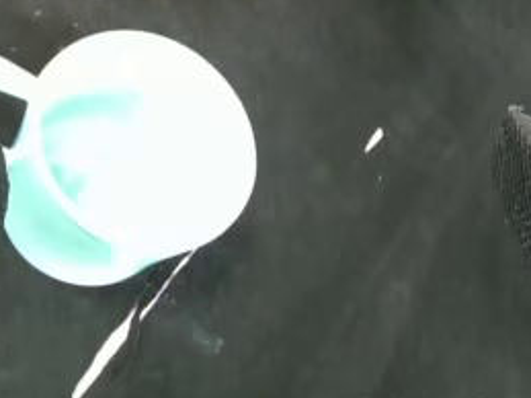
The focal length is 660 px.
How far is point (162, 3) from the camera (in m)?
0.36
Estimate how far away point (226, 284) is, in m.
0.32
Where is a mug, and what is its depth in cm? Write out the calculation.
Pixel: (128, 158)
Edge pixels: (61, 50), (152, 263)
Apparent size = √((152 − 61)² + (263 − 50)²) = 232 px
Actual size ≈ 7.5 cm
Depth = focal length × actual size ÷ apparent size = 660 × 7.5 ÷ 232 = 21.3 cm
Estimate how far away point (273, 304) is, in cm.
32.7
